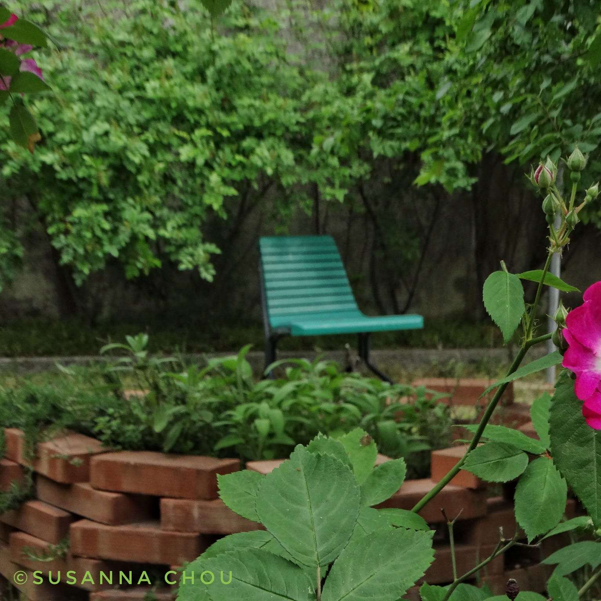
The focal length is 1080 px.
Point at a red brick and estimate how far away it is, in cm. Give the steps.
Position in the image: (159, 474)
Endpoints: (92, 472), (236, 470)
Apparent span = √((236 - 92)² + (472 - 470)²) = 144 px
Physical span ≈ 18.2 cm
Distance = focal length × physical span / apparent span = 1080 × 18.2 / 144 = 136.5 cm
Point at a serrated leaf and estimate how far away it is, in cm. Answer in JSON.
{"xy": [592, 452], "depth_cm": 59.5}
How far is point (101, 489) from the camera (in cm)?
139.5
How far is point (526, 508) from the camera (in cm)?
70.9
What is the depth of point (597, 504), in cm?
58.6
